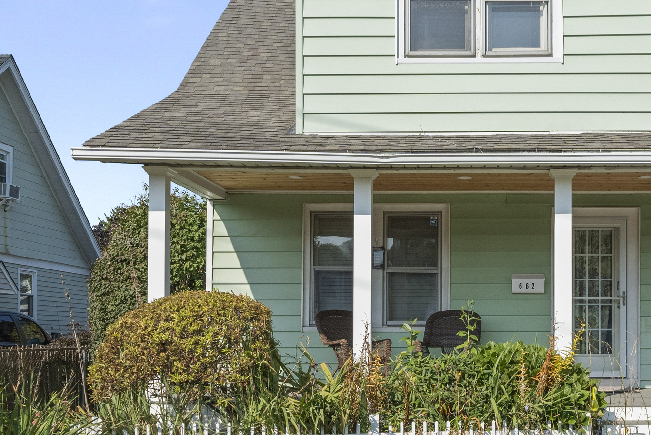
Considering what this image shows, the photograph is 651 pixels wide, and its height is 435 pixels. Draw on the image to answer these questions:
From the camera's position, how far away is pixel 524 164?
783 cm

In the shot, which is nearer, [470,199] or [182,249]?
[470,199]

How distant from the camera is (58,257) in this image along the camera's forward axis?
22458 millimetres

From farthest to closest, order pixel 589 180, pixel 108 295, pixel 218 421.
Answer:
1. pixel 108 295
2. pixel 589 180
3. pixel 218 421

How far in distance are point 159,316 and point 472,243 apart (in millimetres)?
3896

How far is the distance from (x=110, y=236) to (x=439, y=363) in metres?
14.8

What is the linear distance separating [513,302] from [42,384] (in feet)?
19.2

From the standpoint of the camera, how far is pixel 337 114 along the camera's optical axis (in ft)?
30.0

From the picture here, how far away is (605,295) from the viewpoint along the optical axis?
9.41 meters

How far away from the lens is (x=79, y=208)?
75.4 feet

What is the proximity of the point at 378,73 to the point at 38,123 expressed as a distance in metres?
14.3

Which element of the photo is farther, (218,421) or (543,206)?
(543,206)

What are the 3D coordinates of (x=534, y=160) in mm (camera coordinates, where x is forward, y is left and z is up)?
(7746, -2023, 565)

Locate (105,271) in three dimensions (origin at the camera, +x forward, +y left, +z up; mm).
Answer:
(15923, 3913, -1018)

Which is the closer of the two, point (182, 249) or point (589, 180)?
point (589, 180)

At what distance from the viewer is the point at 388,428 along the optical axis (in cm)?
712

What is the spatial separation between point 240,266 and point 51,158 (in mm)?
13118

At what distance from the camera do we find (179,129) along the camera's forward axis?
29.3 feet

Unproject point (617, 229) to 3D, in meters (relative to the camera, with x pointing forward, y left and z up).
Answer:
(9.43, -3.52, -0.13)

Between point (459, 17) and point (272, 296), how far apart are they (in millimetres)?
3902

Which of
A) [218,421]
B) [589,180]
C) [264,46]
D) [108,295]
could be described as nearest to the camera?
[218,421]

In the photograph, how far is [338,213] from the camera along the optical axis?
1010 cm

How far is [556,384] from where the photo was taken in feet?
22.8
